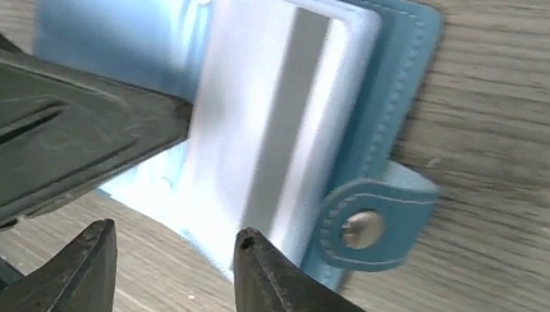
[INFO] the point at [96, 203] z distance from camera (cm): 24.4
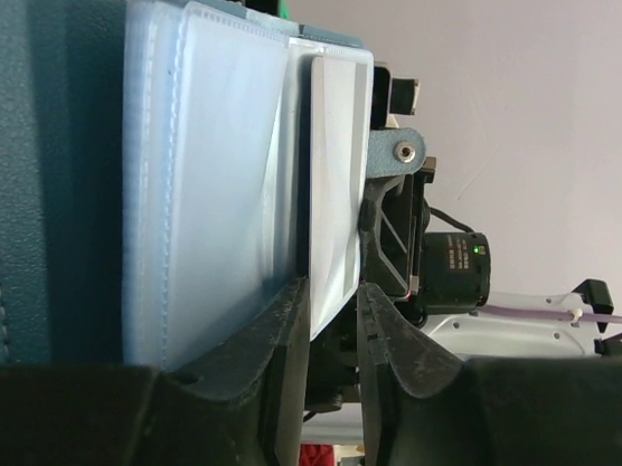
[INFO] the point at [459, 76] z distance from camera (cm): 76.4
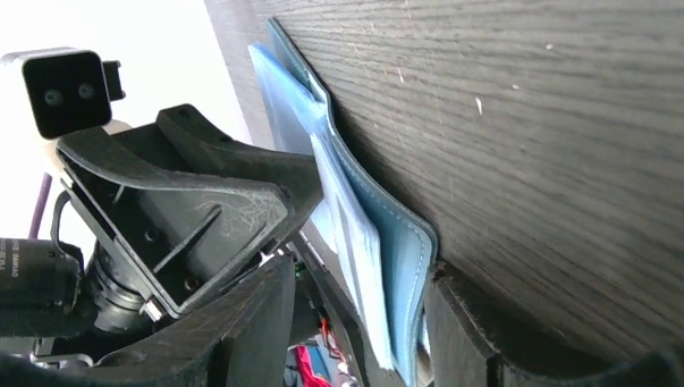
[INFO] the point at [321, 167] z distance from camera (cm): 19.4
